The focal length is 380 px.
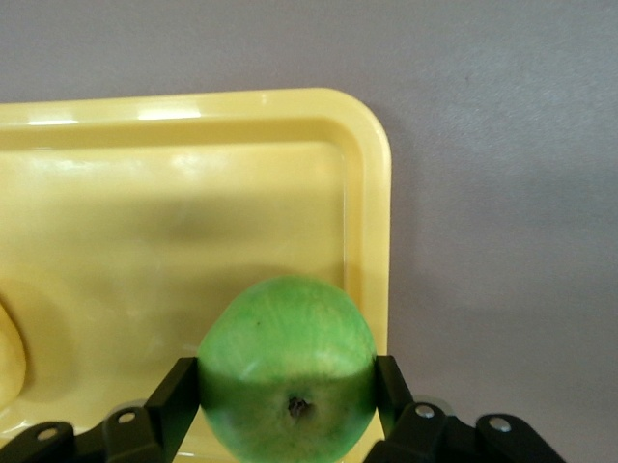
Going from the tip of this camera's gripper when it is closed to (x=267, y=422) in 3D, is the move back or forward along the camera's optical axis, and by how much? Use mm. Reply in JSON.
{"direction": "back", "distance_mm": 37}

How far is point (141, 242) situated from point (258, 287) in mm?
119

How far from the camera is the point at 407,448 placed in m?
0.089

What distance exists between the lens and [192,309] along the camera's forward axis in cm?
23.9

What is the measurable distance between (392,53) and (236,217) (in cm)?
12.5

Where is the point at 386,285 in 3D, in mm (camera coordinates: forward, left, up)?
(189, -38, -27)

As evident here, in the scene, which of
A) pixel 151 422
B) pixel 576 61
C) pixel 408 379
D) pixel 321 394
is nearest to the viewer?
pixel 151 422

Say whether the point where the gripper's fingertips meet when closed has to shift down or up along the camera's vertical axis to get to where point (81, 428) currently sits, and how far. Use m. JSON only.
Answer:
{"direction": "down", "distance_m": 0.084}

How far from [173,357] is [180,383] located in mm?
129

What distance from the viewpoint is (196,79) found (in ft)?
0.705

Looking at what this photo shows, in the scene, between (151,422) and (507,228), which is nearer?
(151,422)

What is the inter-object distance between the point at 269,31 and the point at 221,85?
0.040m

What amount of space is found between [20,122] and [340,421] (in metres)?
0.227

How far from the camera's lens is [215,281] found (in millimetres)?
232

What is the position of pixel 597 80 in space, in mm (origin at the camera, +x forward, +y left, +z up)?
(185, -143, 76)

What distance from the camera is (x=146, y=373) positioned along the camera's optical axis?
25.3 centimetres

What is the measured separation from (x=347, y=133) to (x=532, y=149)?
100 mm

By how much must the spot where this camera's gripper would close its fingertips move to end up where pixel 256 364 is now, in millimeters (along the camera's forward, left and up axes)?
(-36, 8, 15)

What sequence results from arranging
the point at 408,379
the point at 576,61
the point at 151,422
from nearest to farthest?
the point at 151,422
the point at 576,61
the point at 408,379

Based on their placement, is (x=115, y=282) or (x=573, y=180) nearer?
(x=573, y=180)

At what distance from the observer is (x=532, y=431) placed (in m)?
0.099

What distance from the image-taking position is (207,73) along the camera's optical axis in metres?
0.213

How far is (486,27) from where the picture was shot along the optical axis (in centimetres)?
18.8

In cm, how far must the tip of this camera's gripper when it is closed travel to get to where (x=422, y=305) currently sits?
9.6

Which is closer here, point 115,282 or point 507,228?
point 507,228

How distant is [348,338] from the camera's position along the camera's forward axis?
13.7cm

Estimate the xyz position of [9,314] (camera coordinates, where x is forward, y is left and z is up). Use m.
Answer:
(0.262, 0.214, -0.058)
